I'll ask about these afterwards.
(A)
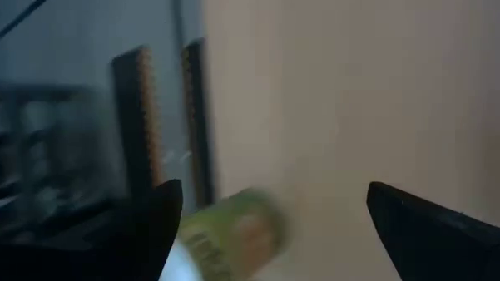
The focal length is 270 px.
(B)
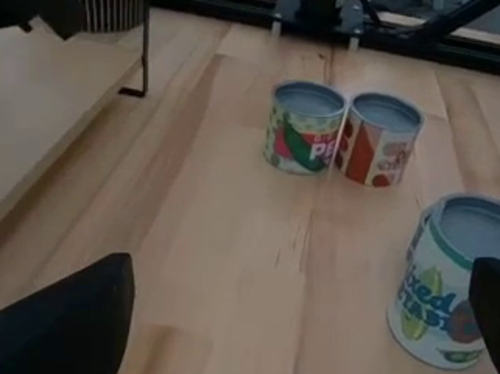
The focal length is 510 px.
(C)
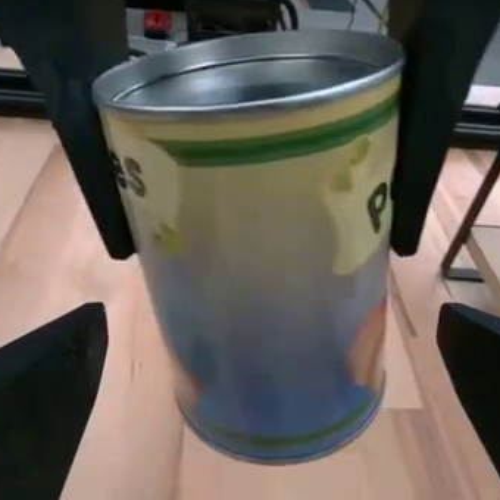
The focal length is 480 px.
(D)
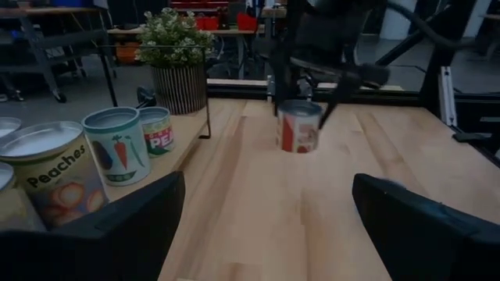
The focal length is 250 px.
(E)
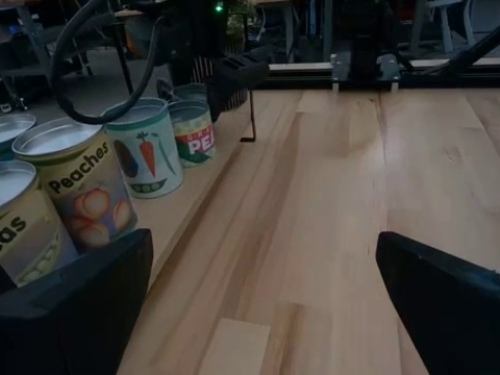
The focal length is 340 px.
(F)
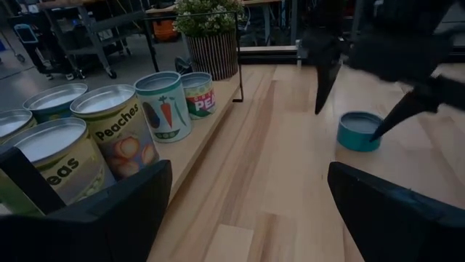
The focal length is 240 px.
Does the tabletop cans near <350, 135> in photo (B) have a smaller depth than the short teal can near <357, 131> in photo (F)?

Nope

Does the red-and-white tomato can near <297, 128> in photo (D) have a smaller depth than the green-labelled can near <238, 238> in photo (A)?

Nope

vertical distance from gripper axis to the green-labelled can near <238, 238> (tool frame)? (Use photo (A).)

Down 6.7 cm

